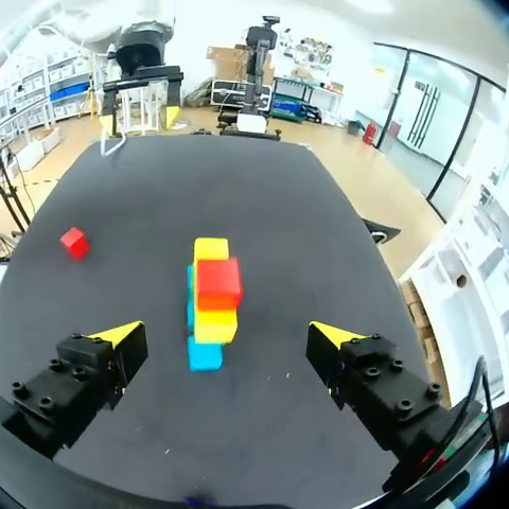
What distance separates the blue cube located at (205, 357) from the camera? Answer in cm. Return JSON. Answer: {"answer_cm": 19.1}
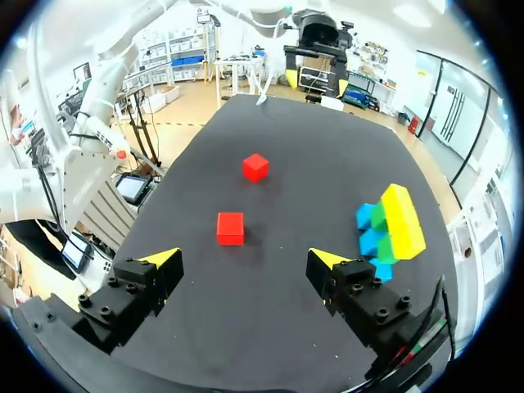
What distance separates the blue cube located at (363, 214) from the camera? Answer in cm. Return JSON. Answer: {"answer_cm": 22.0}
